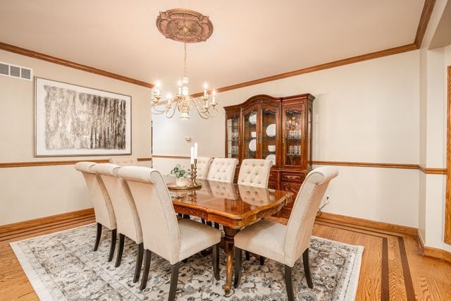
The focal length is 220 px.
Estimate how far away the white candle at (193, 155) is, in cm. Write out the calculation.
Opposite edges: (192, 146), (192, 163)
Actual span: about 18.8 cm
Apparent span = 163 - 146 = 17 px
Depth = focal length * actual span / apparent span = 220 * 18.8 / 17 = 243.3 cm
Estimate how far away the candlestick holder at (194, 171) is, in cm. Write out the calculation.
Opposite edges: (194, 158), (198, 187)
Actual span: about 32.7 cm
Apparent span = sqrt((198 - 194)^2 + (187 - 158)^2) = 29 px
Depth = focal length * actual span / apparent span = 220 * 32.7 / 29 = 248.1 cm
